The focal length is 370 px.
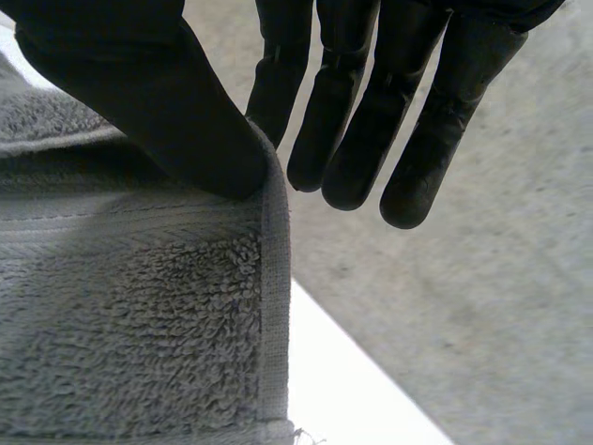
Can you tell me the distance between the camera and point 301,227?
666mm

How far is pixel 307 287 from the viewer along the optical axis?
665 mm

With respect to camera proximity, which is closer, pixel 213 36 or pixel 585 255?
pixel 585 255

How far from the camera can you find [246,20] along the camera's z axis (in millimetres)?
689

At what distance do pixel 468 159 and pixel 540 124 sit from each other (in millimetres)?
105

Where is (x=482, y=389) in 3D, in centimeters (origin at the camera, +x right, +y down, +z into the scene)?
(28.7, 25.7, 57.1)

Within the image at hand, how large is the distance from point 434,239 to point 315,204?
0.676ft

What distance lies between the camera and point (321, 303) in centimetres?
65.7

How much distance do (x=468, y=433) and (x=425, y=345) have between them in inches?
5.82

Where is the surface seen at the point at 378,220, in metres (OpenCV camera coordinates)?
(0.136, -0.004, 0.617)

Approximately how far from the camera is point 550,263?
1.743ft

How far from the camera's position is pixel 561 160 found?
521 mm

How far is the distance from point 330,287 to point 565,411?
0.381 meters

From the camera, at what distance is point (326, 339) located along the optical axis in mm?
593

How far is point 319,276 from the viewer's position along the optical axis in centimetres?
65.8

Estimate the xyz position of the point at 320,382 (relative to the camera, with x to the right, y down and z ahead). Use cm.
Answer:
(3.5, 23.6, 54.7)

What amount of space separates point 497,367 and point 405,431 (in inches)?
6.69

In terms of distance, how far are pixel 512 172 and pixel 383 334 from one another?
1.062ft

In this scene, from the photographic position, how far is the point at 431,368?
0.597 metres
